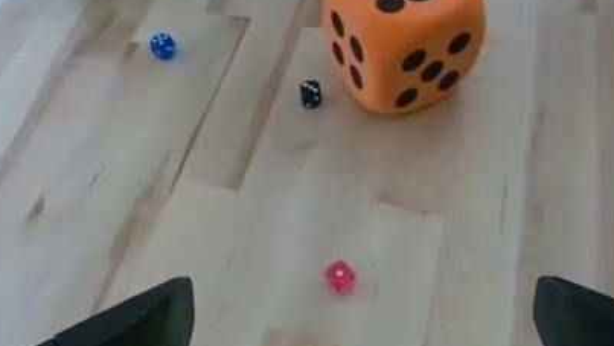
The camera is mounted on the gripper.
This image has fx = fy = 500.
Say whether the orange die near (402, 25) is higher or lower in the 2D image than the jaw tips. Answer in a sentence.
In the 2D image, the orange die near (402, 25) appears higher than the jaw tips.
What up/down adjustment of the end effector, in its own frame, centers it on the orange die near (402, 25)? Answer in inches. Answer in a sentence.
For the arm to point straight at the orange die near (402, 25), its up/down shift in the end effector's frame is 2.3 inches up.
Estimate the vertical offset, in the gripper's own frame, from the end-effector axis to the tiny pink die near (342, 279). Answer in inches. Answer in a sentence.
The up/down offset of the tiny pink die near (342, 279) from the tool axis, in the gripper frame, is 3.0 inches down.
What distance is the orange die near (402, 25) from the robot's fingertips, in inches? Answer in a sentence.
The distance separating the orange die near (402, 25) from the fingertips is 8.3 inches.
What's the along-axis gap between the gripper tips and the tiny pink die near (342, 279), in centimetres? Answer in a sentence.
For the fingertips to be even with the tiny pink die near (342, 279), the arm must advance 15.0 centimetres.
